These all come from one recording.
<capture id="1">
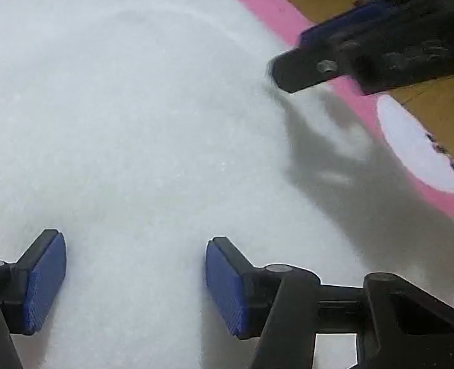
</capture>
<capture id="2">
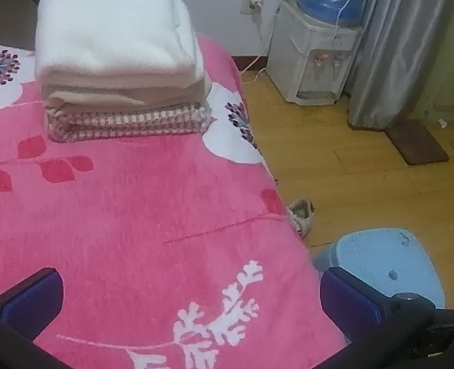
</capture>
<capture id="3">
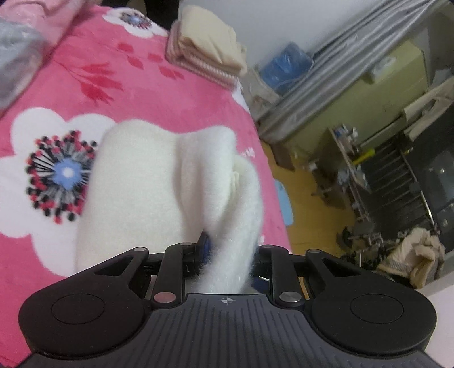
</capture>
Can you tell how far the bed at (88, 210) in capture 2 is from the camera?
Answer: Maybe 47.0 cm.
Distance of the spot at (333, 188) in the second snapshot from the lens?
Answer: The spot at (333, 188) in the second snapshot sits about 131.0 cm away.
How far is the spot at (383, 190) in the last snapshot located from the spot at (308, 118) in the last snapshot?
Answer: I'd say 172.8 cm.
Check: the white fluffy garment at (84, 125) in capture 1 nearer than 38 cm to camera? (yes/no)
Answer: Yes
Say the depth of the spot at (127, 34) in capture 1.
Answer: The spot at (127, 34) in capture 1 sits about 21.8 cm away.
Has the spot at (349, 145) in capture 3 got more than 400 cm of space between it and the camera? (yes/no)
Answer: No
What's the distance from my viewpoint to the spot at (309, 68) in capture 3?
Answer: 128.2 cm from the camera.
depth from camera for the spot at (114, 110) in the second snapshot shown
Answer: It's roughly 53.2 cm from the lens.
